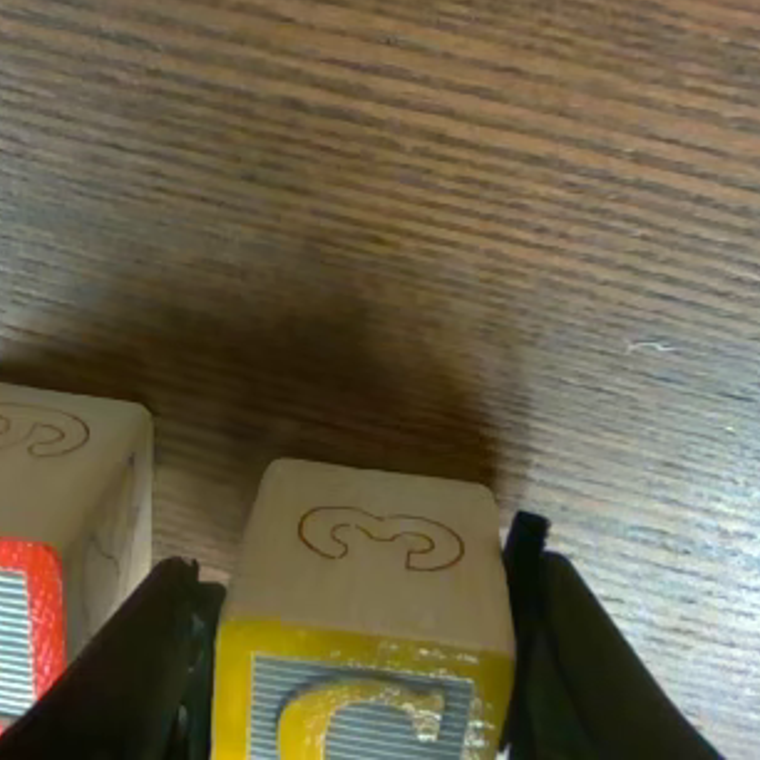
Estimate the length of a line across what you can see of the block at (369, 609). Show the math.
Physical size ≈ 2.8 cm
Edge pixels: (224, 609), (507, 609)
Size in pixels = 507 - 224 = 283 px
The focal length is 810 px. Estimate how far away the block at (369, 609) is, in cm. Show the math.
Distance from the camera = focal length × physical size / size in pixels = 810 × 2.8 / 283 = 8.0 cm
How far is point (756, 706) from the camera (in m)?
0.112
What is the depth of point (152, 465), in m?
0.110
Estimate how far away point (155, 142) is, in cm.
9.4
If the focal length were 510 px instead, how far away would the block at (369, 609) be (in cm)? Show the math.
Distance from the camera = focal length × physical size / size in pixels = 510 × 2.8 / 283 = 5.0 cm
